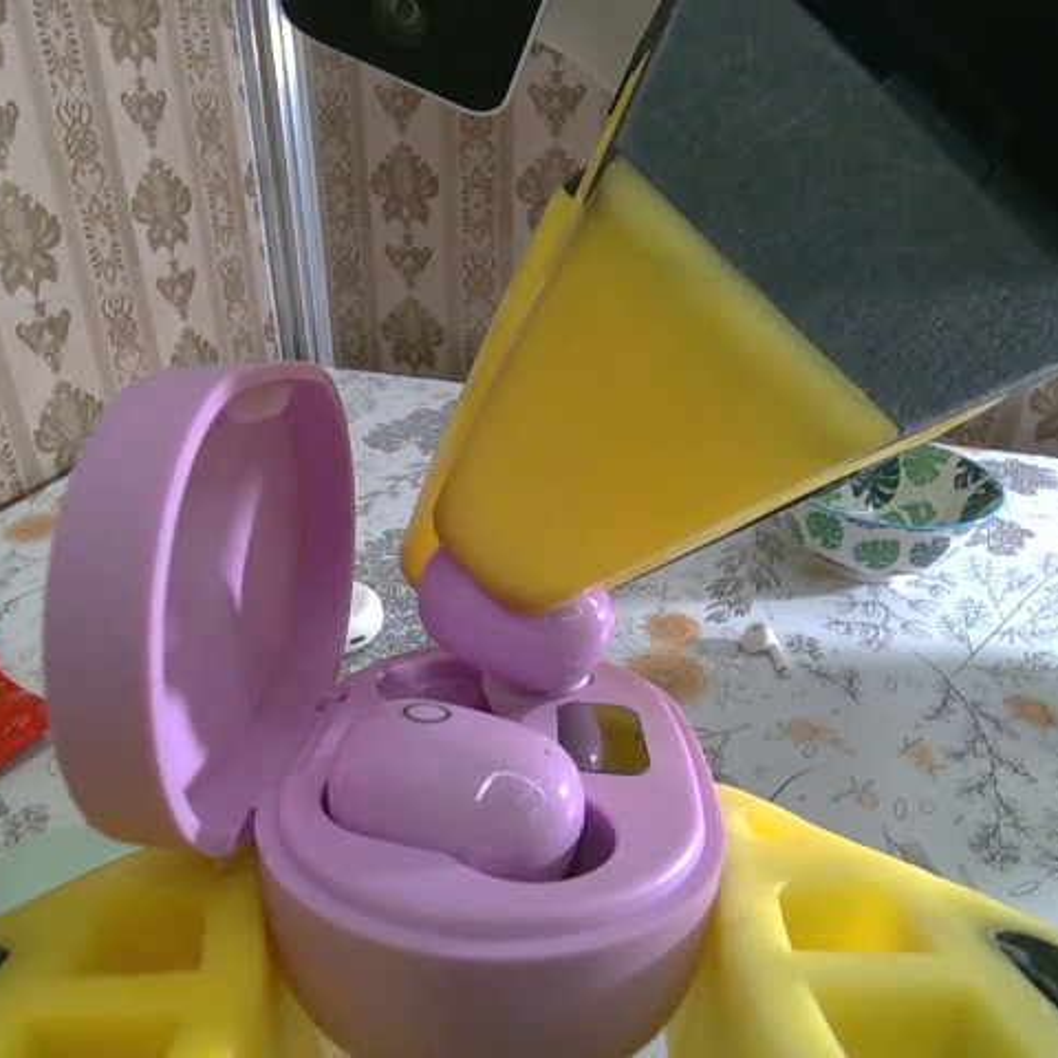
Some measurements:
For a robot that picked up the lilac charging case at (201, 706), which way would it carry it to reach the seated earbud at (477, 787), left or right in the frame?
right
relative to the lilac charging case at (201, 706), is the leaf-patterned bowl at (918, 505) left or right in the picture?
right
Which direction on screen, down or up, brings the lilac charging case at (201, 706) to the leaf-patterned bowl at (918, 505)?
up
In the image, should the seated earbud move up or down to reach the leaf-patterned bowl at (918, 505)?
up
